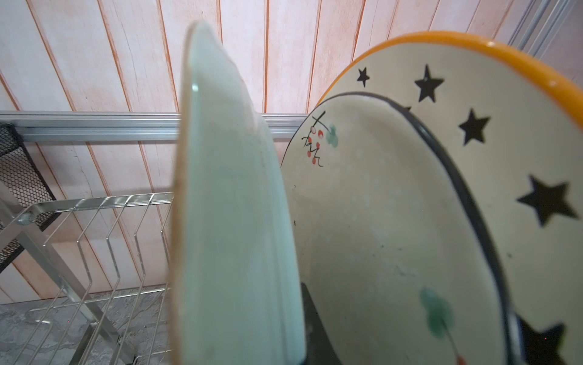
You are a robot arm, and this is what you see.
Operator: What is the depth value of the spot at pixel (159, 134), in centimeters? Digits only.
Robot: 30.4
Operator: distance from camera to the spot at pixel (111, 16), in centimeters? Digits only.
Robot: 25.8
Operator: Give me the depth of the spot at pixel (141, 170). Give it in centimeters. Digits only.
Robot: 36.2
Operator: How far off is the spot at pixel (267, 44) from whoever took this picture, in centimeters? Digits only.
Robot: 30.4
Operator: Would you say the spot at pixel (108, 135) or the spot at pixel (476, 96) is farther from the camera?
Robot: spot at pixel (108, 135)
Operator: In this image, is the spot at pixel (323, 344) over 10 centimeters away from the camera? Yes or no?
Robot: No.
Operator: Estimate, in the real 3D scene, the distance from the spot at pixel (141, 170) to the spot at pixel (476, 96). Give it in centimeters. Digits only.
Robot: 42.8
